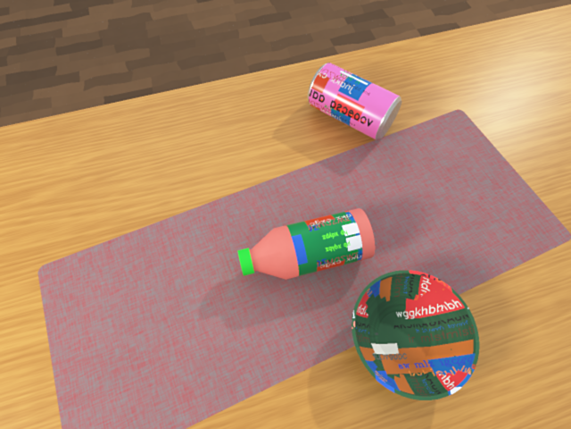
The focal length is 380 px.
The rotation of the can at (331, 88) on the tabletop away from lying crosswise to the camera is 35°.
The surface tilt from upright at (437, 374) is 42°.
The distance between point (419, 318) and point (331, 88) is 12.7 inches.
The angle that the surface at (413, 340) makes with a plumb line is 90°.
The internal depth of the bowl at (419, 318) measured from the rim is 1.5 inches.
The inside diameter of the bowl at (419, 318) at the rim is 4.8 inches.
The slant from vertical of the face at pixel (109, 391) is 90°.
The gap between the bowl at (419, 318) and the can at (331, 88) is 7.9 inches.
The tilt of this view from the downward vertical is 28°.
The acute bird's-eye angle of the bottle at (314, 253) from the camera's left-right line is 15°.
